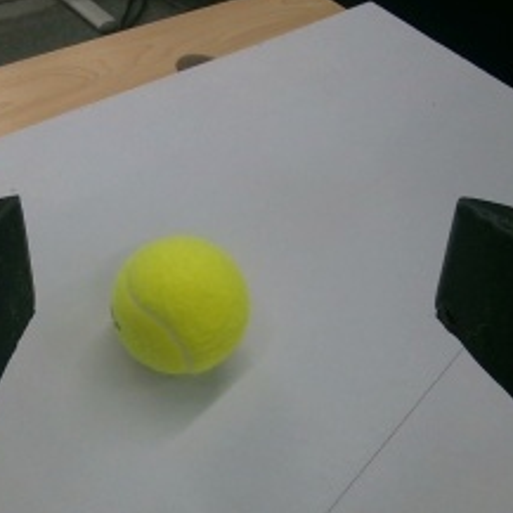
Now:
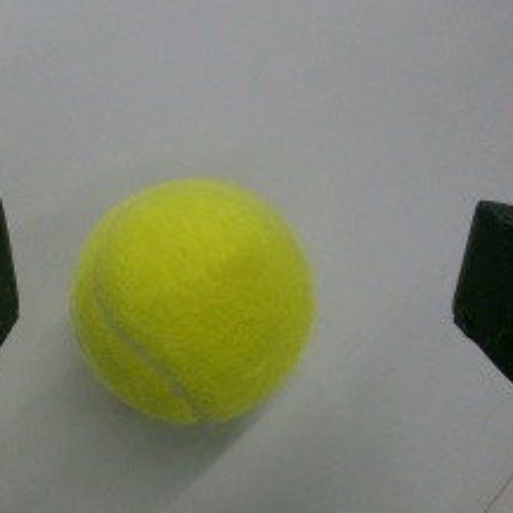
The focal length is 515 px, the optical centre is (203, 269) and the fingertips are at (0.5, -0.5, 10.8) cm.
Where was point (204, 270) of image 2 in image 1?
[188, 271]
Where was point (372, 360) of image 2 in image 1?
[302, 355]
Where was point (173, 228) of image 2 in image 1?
[169, 252]
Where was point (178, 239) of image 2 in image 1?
[172, 257]
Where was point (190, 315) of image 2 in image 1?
[181, 293]
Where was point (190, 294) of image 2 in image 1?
[180, 282]
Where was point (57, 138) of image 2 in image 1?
[86, 235]
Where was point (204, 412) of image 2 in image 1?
[190, 354]
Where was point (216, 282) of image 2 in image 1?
[194, 277]
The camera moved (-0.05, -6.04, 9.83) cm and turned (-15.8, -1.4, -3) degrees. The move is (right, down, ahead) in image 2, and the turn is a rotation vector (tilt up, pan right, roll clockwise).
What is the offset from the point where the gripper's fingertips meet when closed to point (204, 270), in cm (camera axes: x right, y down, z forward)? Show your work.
In image 1: (188, 271)
Lens distortion: small
Without the rotation = (188, 271) rotated by (15.8, 1.4, 3) degrees = (204, 125)
Disparity in y = 125 - 270 = -145 px
Pixels from centre = 125 - 269 = -144 px
Depth = (focal length · move down - pixels from centre · move ahead) / disparity = (515 · (-6.04) - (-144) · 9.83) / (-145) = (-3110.6 - (-1415.52)) / (-145) = -1695.08 / (-145) = 11.7 cm
Right of the camera = (x - centre x) · depth / focal length = (204 - 203) · 11.7 / 515 = 0.0 cm
Down from the camera = (y - centre y) · depth / focal length = (270 - 269) · 11.7 / 515 = 0.0 cm
From the fingertips = (right, down, depth) - fingertips = (0.0, 0.0, 11.7) - (0.5, -0.5, 10.8) = (-0.5, 0.5, 0.9) cm
Between the fingers? maybe
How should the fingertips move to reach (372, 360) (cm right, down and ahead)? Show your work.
In image 1: (302, 355)
Lens distortion: small
Without the rotation = (302, 355) rotated by (15.8, 1.4, 3) degrees = (313, 217)
Disparity in y = 217 - 360 = -143 px
Pixels from centre = 217 - 269 = -52 px
Depth = (focal length · move down - pixels from centre · move ahead) / disparity = (515 · (-6.04) - (-52) · 9.83) / (-143) = (-3110.6 - (-511.16)) / (-143) = -2599.44 / (-143) = 18.2 cm
Right of the camera = (x - centre x) · depth / focal length = (372 - 203) · 18.2 / 515 = 6.0 cm
Down from the camera = (y - centre y) · depth / focal length = (360 - 269) · 18.2 / 515 = 3.2 cm
From the fingertips = (right, down, depth) - fingertips = (6.0, 3.2, 18.2) - (0.5, -0.5, 10.8) = (5.5, 3.7, 7.4) cm
Between the fingers? no
